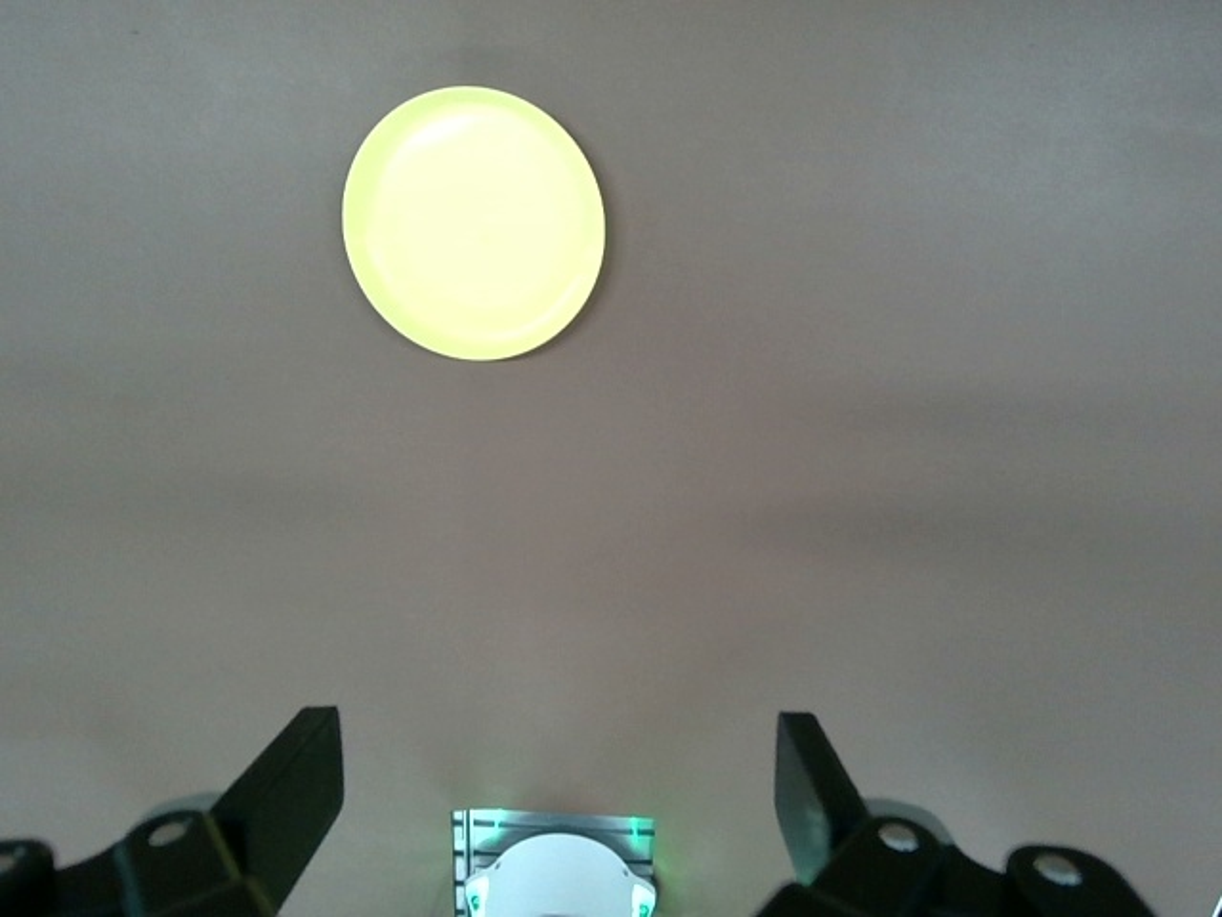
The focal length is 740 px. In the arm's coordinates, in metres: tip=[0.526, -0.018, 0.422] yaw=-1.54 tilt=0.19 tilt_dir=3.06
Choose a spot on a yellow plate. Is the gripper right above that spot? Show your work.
Yellow plate: pixel (472, 201)
Where the gripper would land: (607, 375)
Error right in the picture: about -0.095 m
Error up in the picture: about 0.129 m
Picture right, in the arm's axes = (cos(yaw), sin(yaw)) = (cos(-1.54), sin(-1.54)) = (0.031, -1.000)
Picture up, in the arm's axes = (-sin(yaw), cos(yaw)) = (1.000, 0.031)
Move = error right * picture right + error up * picture up = -0.095 * (0.031, -1.000) + 0.129 * (1.000, 0.031) = (0.126, 0.099) m
Target = tip + move = (0.526, -0.018) + (0.126, 0.099) = (0.652, 0.081) m
Distance to move = sqrt(0.126^2 + 0.099^2) = 0.160 m
Lined up (within 0.02 m)? 0.160 >= 0.02, so no
